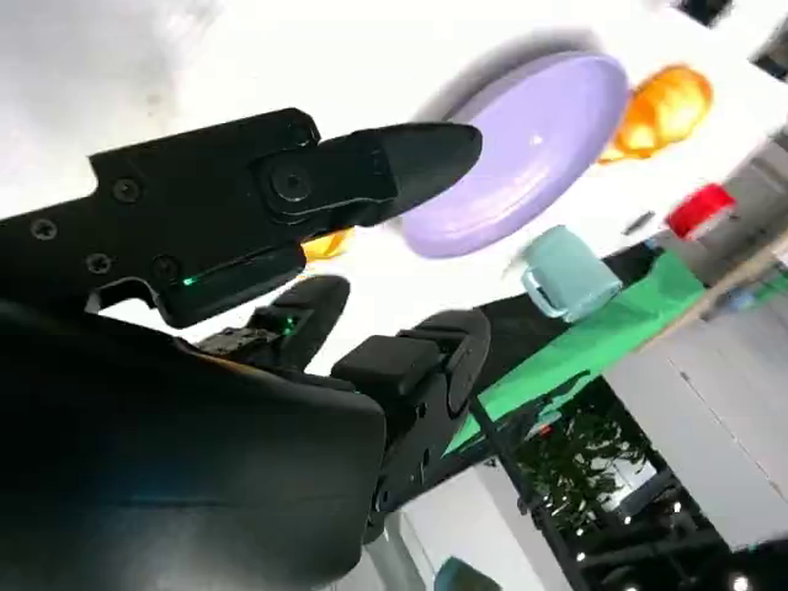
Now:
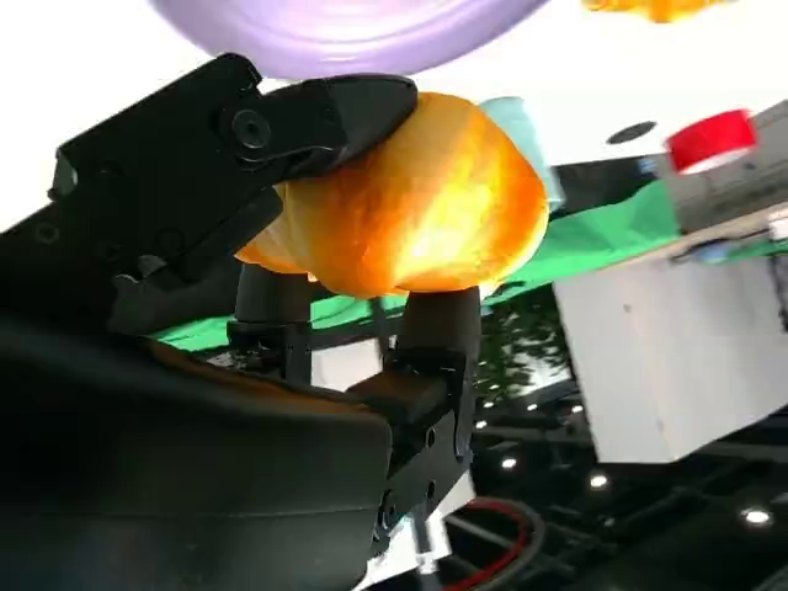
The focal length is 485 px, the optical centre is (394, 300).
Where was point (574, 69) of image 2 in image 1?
[594, 195]
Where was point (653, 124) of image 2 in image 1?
[652, 214]
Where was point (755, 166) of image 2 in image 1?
[739, 217]
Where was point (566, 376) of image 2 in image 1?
[651, 469]
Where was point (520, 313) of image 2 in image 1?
[577, 418]
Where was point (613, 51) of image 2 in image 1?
[616, 178]
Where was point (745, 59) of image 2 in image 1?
[699, 156]
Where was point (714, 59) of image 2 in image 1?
[679, 162]
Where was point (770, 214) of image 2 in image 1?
[773, 251]
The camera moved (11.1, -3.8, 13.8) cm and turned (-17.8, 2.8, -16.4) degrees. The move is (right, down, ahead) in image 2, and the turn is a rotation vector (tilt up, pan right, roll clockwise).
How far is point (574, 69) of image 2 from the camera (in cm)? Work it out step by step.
In image 1: (594, 195)
Lens distortion: small
Corrected for the turn = (594, 195) rotated by (17.8, -2.8, 16.4) degrees = (632, 93)
Parallax in x = 632 − 574 = 58 px
Pixels from centre = 632 − 394 = 238 px
Depth = (focal length × move right − pixels from centre × move ahead) / parallax = (485 × 11.1 − 238 × 13.8) / 58 = (5383.5 − 3284.4) / 58 = 2099.1 / 58 = 36.2 cm
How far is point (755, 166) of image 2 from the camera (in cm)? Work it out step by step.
In image 1: (739, 217)
Lens distortion: small
Corrected for the turn = (739, 217) rotated by (17.8, -2.8, 16.4) degrees = (759, 163)
Parallax in x = 759 − 755 = 4 px, too small to triangulate
Depth ≈ 145.0 cm
